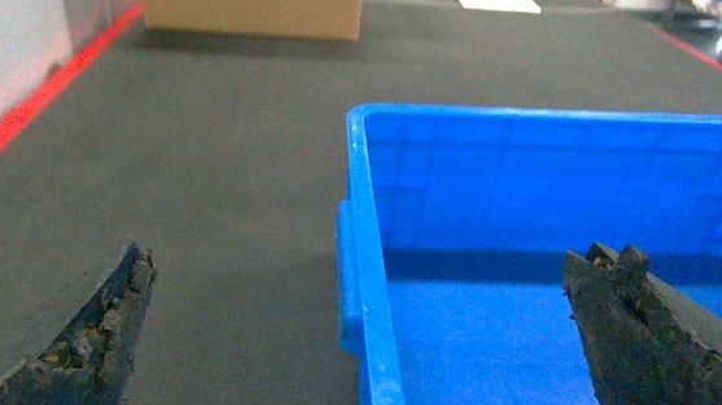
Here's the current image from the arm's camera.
The range from the camera to the ribbed blue plastic crate at 462,211 is 49.2 cm.
From the hand's current position, the ribbed blue plastic crate at 462,211 is to the right.
